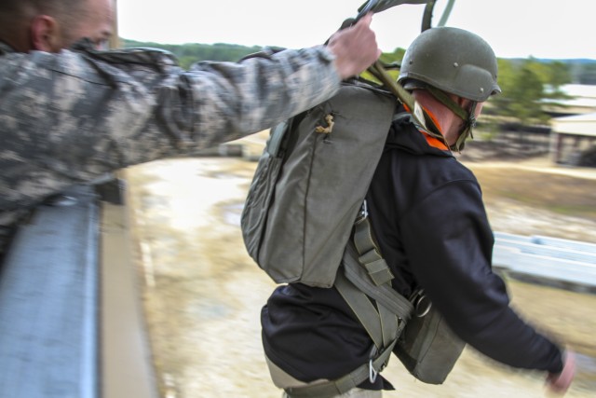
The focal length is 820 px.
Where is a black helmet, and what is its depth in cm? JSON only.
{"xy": [451, 63], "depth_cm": 225.9}
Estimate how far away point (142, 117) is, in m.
1.583
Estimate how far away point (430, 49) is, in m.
2.312
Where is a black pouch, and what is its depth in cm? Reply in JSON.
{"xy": [427, 344], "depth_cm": 222.2}
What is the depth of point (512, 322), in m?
2.071
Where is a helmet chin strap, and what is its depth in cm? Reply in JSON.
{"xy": [460, 115], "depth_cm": 228.5}
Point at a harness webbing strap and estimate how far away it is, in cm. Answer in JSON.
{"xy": [361, 308], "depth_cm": 214.4}
